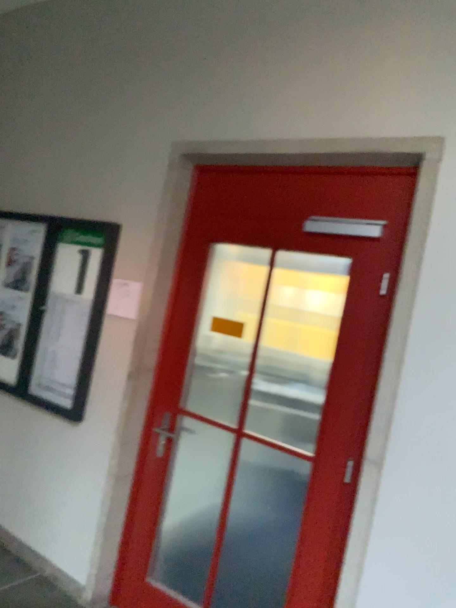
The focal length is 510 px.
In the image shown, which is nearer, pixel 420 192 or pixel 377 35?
pixel 420 192

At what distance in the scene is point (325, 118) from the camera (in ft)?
7.40

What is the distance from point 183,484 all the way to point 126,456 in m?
0.34

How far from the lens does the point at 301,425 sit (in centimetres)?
220

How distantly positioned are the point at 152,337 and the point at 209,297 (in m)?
0.38

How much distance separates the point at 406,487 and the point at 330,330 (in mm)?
670

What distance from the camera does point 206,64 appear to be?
267cm

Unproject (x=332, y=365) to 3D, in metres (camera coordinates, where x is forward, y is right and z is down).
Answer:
(2.15, 0.44, 0.29)

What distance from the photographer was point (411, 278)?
1950 mm

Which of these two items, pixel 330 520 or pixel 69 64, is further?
pixel 69 64

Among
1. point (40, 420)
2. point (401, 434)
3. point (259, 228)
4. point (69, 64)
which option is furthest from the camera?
point (69, 64)

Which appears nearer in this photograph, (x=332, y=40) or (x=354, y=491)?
(x=354, y=491)

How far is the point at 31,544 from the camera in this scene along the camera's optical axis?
297 cm

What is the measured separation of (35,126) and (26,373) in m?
1.65

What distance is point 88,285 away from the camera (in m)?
2.97

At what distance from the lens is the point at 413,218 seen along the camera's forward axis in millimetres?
1994

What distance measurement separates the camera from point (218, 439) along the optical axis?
246 cm

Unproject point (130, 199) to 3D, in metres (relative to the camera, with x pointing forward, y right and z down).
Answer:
(2.86, -0.54, -0.55)

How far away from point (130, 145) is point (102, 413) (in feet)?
4.98

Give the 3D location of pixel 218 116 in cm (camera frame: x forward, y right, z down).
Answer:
(259, -4, -92)

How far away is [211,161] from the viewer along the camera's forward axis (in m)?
2.61

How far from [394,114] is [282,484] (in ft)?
5.36

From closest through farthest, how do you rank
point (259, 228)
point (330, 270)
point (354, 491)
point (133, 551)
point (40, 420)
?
point (354, 491), point (330, 270), point (259, 228), point (133, 551), point (40, 420)
